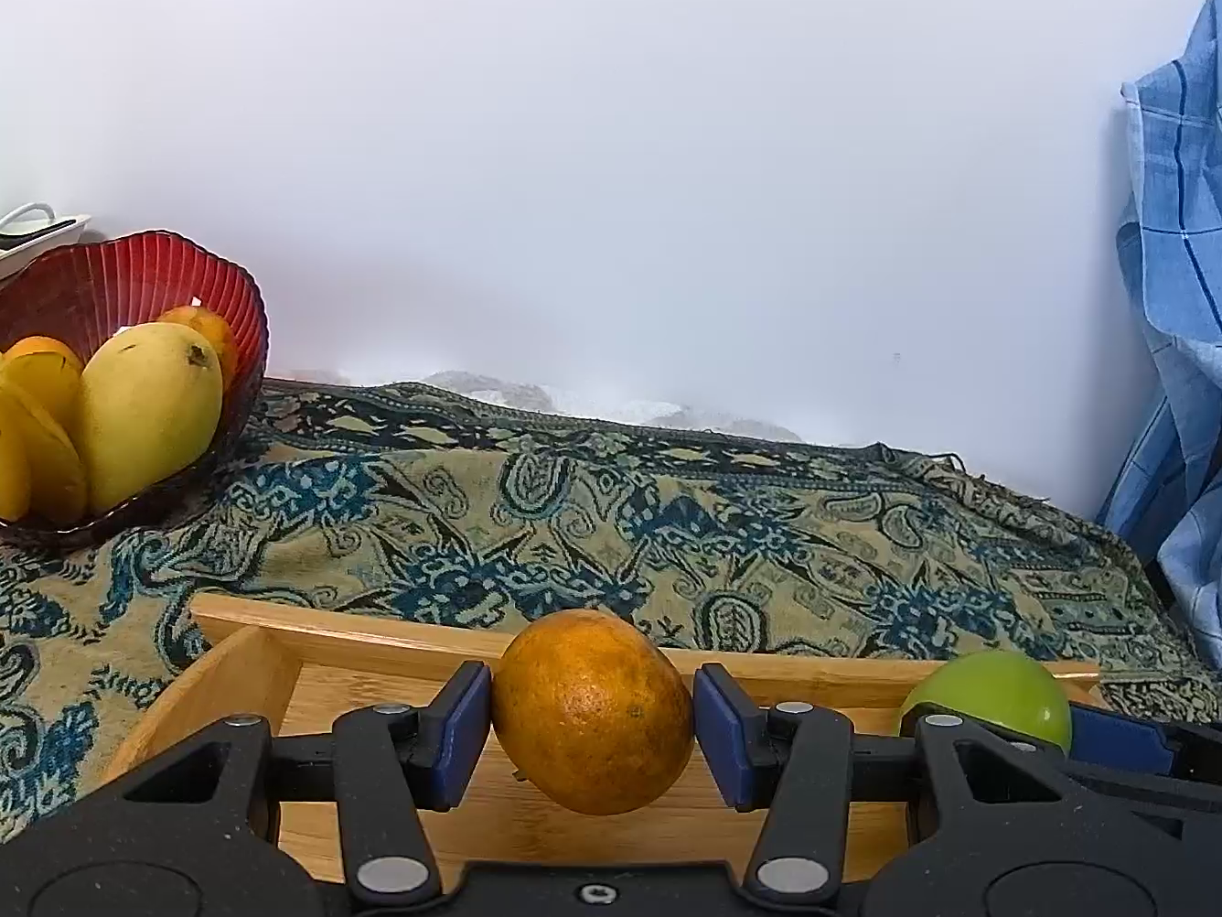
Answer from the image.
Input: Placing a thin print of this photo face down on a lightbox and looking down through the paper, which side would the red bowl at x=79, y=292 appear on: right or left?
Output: right
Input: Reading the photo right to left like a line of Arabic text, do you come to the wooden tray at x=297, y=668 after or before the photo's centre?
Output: after
